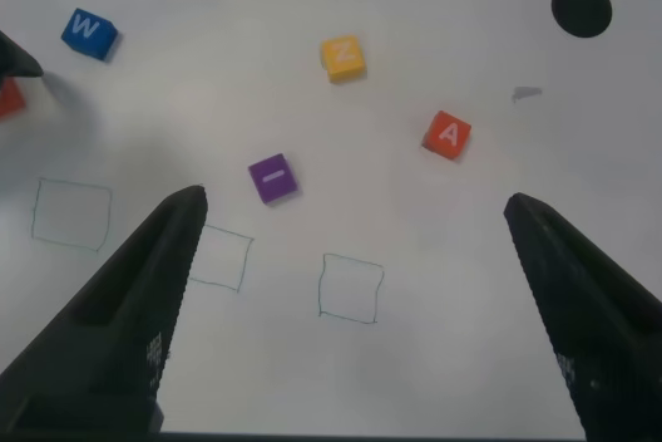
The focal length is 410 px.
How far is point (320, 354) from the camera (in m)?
0.322
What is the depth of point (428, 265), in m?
0.337
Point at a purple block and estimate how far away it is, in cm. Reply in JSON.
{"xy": [271, 178], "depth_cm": 32.0}
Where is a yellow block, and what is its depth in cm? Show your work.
Position in the image: (342, 57)
Opposite edges: (337, 38), (348, 81)
Apparent size = √((348 − 337)² + (81 − 38)²) = 44 px
Real size ≈ 3.5 cm
Depth = focal length × real size ÷ apparent size = 410 × 3.5 ÷ 44 = 32.6 cm
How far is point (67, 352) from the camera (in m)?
0.071
